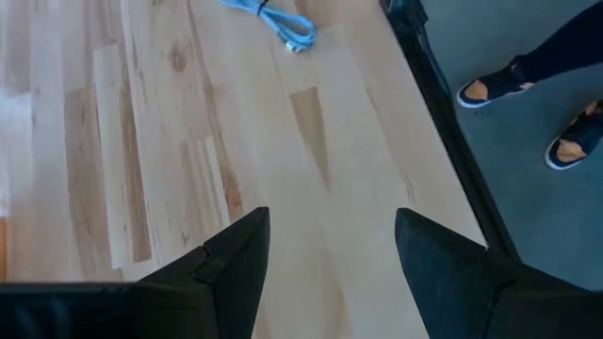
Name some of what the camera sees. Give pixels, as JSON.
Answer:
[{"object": "blue cable", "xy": [273, 19]}]

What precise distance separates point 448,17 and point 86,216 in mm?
1533

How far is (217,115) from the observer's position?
34.5 cm

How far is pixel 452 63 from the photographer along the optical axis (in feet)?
4.20

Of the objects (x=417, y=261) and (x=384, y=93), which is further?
(x=384, y=93)

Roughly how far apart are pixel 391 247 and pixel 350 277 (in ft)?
0.16

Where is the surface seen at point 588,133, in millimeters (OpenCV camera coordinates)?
(994, -138, 1053)

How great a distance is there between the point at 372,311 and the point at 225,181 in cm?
19.3

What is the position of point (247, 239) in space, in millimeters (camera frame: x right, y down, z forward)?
(-14, 17, 78)

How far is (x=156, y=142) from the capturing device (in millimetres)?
345

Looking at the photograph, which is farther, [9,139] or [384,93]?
[9,139]

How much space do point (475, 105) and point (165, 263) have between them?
49.51 inches

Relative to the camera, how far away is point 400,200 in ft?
0.98

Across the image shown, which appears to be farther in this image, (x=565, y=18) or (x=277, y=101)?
(x=565, y=18)

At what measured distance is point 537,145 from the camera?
1.15 meters

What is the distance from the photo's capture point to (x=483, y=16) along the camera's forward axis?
52.06 inches

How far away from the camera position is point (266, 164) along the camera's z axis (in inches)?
12.73

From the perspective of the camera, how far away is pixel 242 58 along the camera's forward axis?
360 mm
